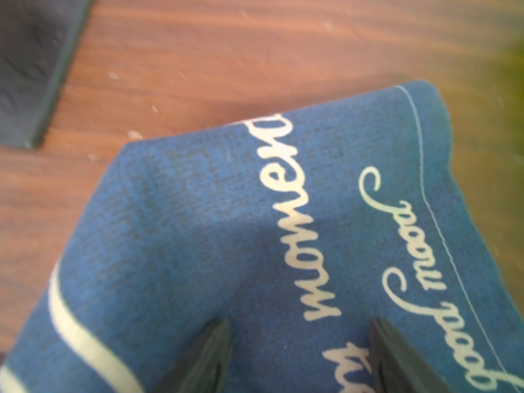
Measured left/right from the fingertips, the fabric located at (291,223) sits 0.4 cm to the right.
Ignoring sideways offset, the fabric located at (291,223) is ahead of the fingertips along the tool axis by 2.4 cm.
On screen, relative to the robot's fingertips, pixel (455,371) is lower.
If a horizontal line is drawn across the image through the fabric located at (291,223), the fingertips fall below it.
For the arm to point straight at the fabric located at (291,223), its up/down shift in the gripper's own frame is 3.2 cm up.
